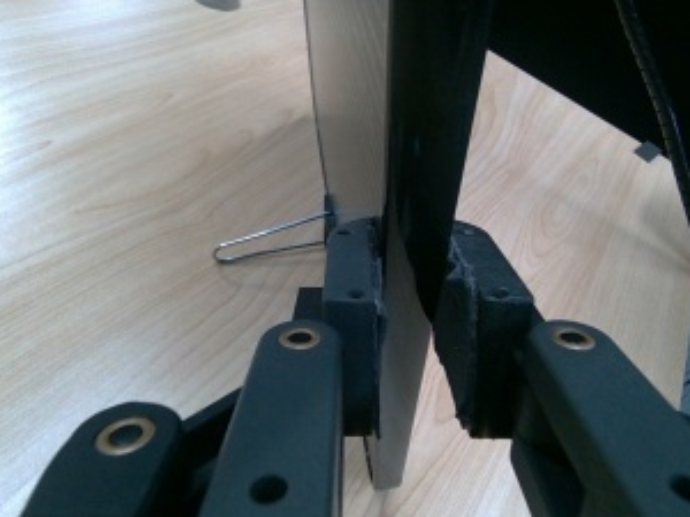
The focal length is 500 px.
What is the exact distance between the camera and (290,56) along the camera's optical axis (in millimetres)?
460

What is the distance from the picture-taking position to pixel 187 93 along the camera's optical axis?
0.38 metres

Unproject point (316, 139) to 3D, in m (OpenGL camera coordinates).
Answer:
(-0.022, 0.093, -0.386)

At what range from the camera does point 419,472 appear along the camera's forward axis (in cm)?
24.2

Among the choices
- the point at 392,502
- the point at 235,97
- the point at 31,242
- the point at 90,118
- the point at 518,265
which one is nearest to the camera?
the point at 392,502

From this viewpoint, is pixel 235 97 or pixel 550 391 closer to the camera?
pixel 550 391

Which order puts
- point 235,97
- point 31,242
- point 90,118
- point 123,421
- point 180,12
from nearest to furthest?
point 123,421 < point 31,242 < point 90,118 < point 235,97 < point 180,12

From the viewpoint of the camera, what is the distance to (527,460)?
0.245ft

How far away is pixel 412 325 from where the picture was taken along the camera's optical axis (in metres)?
0.10

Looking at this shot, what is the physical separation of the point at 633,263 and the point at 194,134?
36.3cm

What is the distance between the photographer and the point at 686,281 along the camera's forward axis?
1.364 feet

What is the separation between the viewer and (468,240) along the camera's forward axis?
0.10 m

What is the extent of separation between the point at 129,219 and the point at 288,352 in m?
0.25

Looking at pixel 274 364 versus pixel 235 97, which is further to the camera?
pixel 235 97

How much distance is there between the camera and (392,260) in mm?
94

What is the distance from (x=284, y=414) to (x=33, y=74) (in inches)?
14.91

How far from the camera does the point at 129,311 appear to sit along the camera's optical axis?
252 mm

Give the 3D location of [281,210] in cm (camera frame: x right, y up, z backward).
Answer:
(-4.1, 3.2, -32.8)

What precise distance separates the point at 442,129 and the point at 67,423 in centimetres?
20.9

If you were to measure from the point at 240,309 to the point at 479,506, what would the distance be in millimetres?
156

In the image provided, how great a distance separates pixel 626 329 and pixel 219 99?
34.8 cm

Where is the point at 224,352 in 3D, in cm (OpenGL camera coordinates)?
(-6.1, -4.7, -25.3)

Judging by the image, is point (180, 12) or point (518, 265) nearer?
point (518, 265)
